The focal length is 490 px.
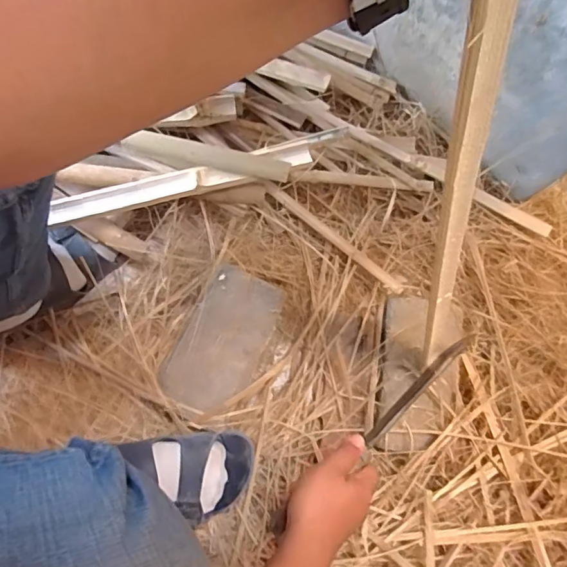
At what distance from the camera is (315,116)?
0.733 metres

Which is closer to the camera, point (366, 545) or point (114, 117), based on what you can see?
point (114, 117)

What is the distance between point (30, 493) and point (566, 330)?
67.3 cm

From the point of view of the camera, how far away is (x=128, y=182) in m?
0.643

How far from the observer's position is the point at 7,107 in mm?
168

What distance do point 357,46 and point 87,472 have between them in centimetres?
68.4

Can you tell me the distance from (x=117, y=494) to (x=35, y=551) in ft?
0.153

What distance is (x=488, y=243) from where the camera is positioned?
28.01 inches

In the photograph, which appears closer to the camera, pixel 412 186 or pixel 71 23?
pixel 71 23

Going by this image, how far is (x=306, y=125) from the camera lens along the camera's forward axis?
0.732 metres

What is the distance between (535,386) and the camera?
690 millimetres

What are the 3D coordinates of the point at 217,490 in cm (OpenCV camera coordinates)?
(-8.3, 26.2, 61.5)

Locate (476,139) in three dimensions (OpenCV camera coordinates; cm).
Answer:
(11.9, -8.9, 30.1)

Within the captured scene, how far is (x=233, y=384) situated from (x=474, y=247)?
38.8cm

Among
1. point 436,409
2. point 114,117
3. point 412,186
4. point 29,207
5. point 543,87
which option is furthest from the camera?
point 412,186

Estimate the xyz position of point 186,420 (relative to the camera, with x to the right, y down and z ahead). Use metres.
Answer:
(-0.124, 0.176, 0.625)

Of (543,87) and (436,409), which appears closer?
(543,87)

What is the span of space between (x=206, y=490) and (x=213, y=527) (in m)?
0.061

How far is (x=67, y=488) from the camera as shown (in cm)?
27.4

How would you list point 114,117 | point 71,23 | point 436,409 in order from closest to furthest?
point 71,23 → point 114,117 → point 436,409

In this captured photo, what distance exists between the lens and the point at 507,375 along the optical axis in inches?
26.58

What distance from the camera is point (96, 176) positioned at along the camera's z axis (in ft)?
2.144

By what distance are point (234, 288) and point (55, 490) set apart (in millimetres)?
409
